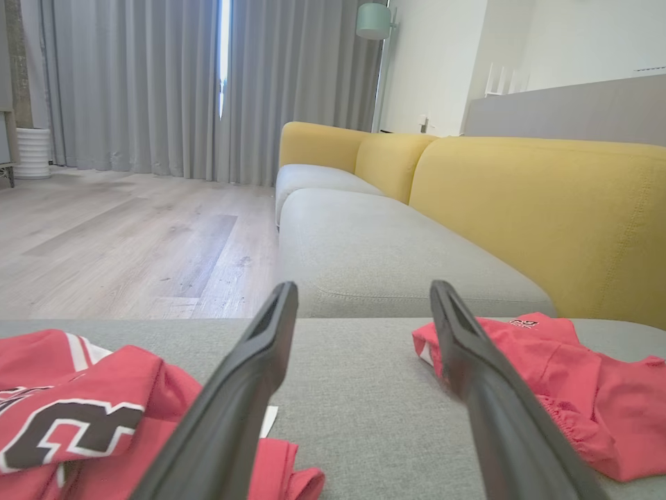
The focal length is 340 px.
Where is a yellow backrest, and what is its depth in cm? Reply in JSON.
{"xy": [600, 214], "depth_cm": 69.1}
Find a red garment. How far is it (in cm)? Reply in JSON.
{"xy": [66, 403], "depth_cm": 17.3}
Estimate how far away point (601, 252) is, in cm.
68.8
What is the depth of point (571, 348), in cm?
31.4
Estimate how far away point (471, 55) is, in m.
1.743
